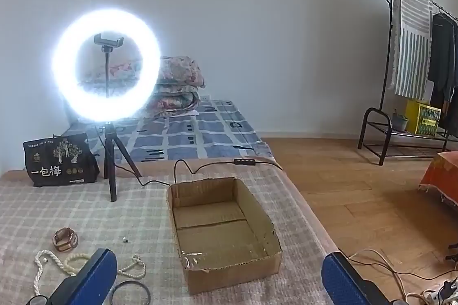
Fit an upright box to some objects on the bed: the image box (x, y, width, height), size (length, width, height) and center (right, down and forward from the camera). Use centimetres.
cardboard box: [167, 177, 115, 117], [26.8, 17.9, 6.4], [-1.6, 14.6, 47.5] cm

